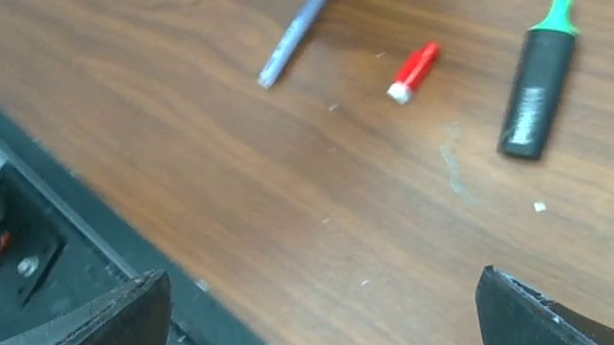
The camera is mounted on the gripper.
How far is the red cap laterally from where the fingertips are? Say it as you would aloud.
Fifty-six millimetres to the right.

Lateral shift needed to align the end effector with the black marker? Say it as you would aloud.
One hundred nineteen millimetres to the right.

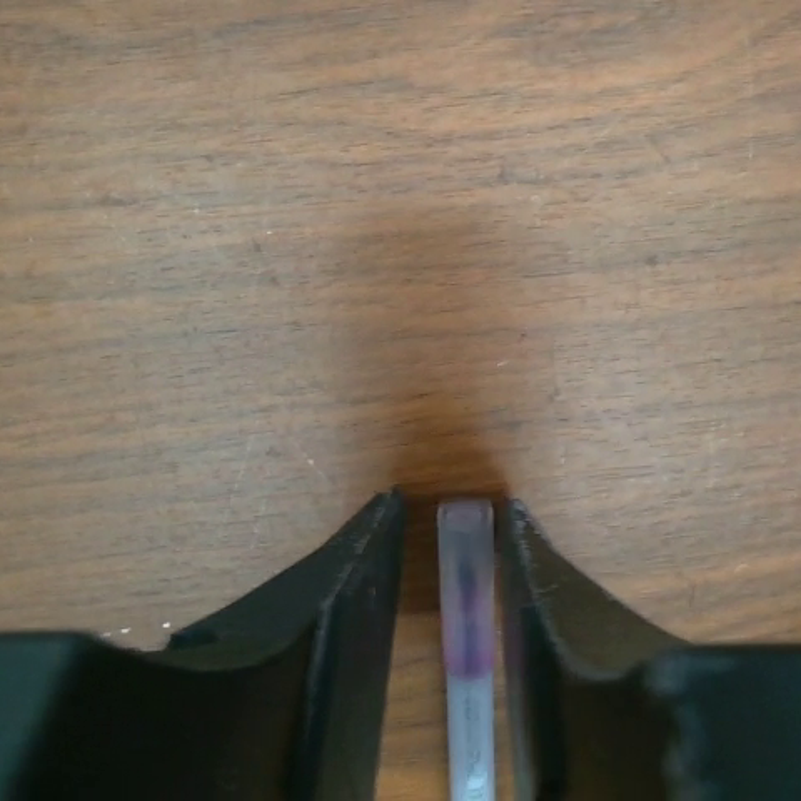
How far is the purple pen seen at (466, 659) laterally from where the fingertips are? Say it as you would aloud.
Four millimetres to the right.

